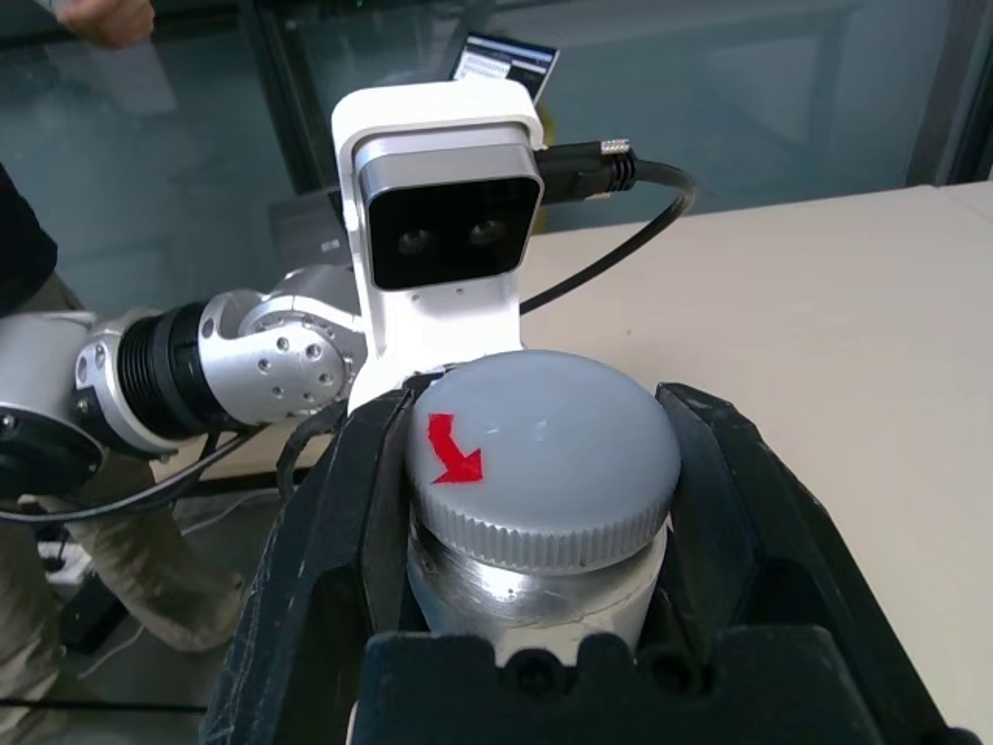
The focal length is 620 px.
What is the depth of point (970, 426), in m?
0.359
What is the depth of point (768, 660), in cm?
6.1
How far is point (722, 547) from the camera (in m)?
0.091
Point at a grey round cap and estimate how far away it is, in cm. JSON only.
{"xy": [543, 457], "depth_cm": 10.8}
